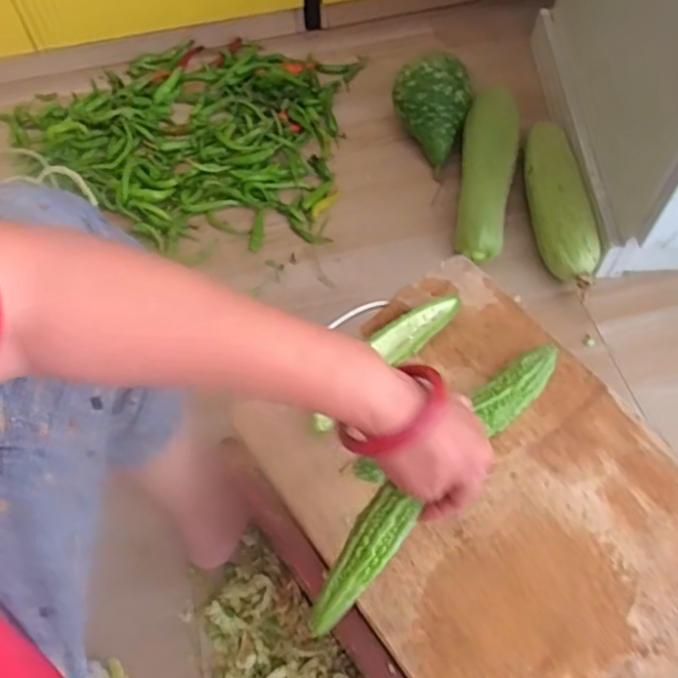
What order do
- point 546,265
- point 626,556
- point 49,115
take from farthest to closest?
point 49,115, point 546,265, point 626,556

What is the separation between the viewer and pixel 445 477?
380 millimetres

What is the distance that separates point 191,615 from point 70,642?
29.6 cm

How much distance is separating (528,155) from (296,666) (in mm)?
778

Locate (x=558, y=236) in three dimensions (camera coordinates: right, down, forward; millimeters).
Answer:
(301, -140, 863)

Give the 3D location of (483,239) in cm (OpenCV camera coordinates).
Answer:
(20.5, -14.1, 89.4)

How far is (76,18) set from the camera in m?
1.10

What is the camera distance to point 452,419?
1.243ft

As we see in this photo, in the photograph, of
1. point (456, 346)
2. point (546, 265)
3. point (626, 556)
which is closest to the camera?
point (626, 556)

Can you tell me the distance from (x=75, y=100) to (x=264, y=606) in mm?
923

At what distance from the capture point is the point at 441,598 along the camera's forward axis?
1.591 ft

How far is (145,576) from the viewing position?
2.394 feet

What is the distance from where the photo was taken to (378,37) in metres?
1.20

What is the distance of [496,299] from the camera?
625 millimetres

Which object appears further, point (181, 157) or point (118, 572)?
point (181, 157)

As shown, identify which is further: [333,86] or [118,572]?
[333,86]

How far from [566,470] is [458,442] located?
20.6 cm

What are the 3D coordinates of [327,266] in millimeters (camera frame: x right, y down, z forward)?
(-17, -110, 951)

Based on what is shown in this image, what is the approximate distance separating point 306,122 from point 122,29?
15.37 inches

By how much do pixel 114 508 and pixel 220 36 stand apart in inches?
34.87

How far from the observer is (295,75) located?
1107 mm

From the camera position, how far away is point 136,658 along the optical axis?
68.5 centimetres

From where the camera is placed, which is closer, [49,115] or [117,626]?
[117,626]
